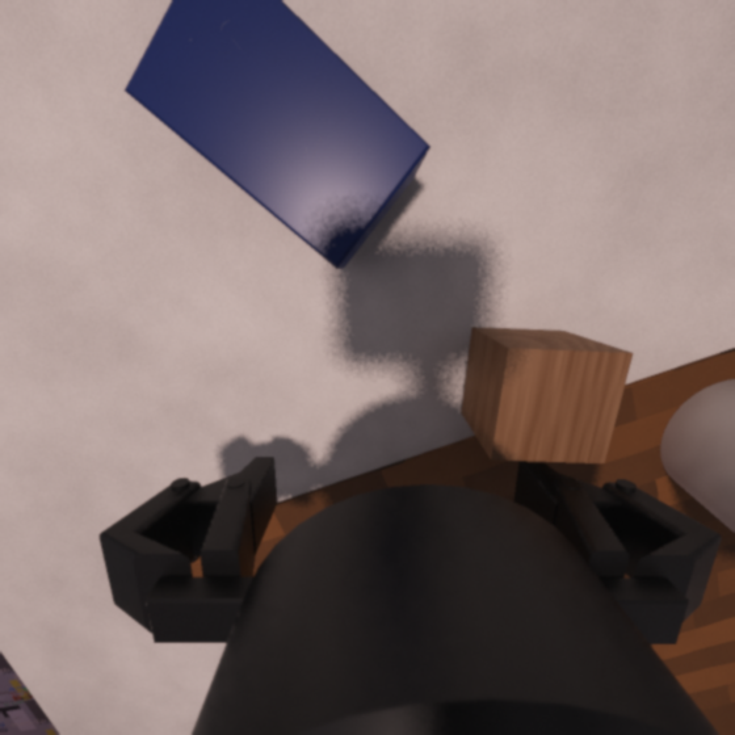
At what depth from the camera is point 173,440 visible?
0.133 m

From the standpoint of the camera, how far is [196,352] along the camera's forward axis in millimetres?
124

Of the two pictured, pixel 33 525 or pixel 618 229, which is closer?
pixel 618 229

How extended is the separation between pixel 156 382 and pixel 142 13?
0.360 feet

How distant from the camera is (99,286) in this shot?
0.384 feet

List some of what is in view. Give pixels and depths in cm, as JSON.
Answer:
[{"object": "block", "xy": [542, 394], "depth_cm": 9.2}]

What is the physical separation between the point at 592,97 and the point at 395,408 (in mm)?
114

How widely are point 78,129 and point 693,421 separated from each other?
0.221m

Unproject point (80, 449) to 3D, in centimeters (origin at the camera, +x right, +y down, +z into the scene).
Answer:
(-11.2, 3.2, 13.4)

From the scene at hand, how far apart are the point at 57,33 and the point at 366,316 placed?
0.389 ft

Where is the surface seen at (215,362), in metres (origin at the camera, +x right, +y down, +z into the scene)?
(-0.055, -0.002, 0.125)

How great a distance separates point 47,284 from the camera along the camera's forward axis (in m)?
0.117

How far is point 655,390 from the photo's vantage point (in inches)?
4.96

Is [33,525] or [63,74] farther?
[33,525]

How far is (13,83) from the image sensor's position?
0.331 feet

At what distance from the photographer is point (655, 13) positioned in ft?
0.317

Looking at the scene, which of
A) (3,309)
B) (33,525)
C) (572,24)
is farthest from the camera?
(33,525)

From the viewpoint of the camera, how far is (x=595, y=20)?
0.318 ft
